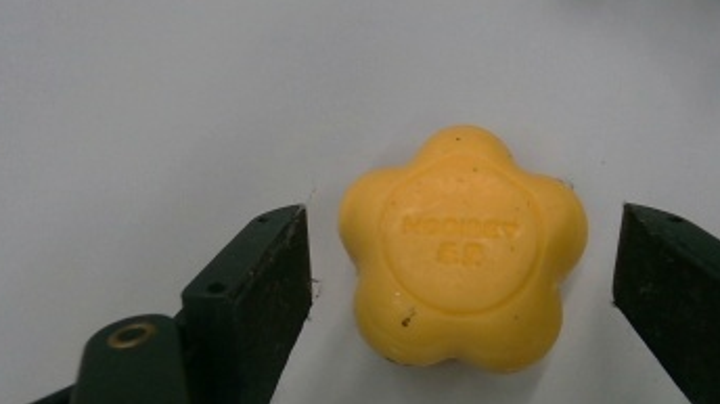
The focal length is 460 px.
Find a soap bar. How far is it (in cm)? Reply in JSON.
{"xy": [465, 227], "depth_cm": 10.9}
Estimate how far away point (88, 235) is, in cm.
15.1
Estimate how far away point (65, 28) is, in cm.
18.1
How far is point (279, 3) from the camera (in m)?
0.18
